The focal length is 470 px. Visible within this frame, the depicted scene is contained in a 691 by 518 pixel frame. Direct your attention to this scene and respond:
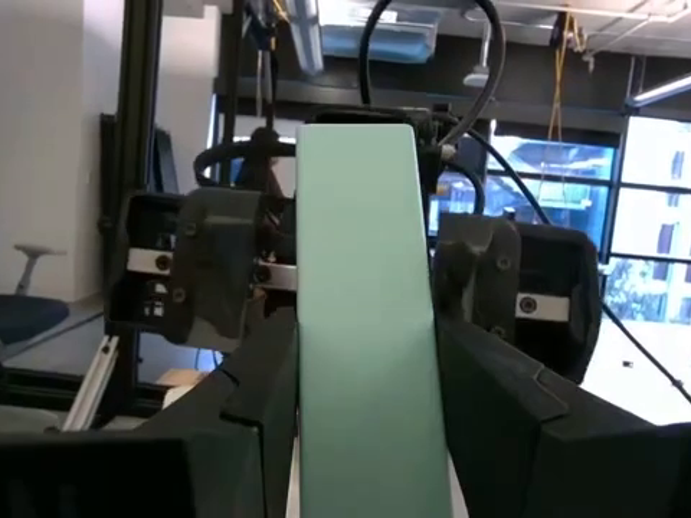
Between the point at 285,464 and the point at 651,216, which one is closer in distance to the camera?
the point at 285,464

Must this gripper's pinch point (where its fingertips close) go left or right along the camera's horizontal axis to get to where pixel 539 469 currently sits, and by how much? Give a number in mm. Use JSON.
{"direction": "right", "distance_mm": 18}

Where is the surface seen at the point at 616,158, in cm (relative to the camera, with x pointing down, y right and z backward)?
(-91.0, 246.2, -429.1)

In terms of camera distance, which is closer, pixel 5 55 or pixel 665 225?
pixel 5 55

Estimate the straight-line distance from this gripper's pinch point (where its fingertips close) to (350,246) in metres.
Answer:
0.021

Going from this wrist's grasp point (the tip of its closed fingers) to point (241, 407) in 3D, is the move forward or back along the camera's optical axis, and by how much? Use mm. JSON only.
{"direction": "back", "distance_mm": 46}

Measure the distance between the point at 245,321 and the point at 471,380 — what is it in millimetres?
102

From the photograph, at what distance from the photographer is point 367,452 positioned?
98 millimetres

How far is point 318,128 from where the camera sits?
12.1 centimetres

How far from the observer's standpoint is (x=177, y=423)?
58 millimetres

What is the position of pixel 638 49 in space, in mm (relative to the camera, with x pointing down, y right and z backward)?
(-1852, 2588, -4160)

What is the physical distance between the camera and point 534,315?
0.184 meters

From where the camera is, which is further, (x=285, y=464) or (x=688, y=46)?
(x=688, y=46)

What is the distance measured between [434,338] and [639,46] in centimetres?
514.2

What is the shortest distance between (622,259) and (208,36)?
4.091m

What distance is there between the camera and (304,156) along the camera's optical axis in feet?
0.386

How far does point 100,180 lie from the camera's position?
3.418m

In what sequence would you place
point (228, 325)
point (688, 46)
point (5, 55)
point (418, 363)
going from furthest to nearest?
point (688, 46) → point (5, 55) → point (228, 325) → point (418, 363)

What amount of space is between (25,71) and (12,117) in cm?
33.0

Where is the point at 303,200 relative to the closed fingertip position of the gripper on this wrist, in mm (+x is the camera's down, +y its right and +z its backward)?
(-32, -17, -5)

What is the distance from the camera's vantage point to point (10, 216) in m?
3.109

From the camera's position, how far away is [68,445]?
3.4cm

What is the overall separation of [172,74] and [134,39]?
136.74 inches

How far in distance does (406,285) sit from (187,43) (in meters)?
4.079

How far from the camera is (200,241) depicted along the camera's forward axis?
0.169m

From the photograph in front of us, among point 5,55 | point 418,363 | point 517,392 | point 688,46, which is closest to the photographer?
point 517,392

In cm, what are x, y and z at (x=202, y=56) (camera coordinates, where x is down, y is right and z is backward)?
(-158.9, -112.7, -361.0)
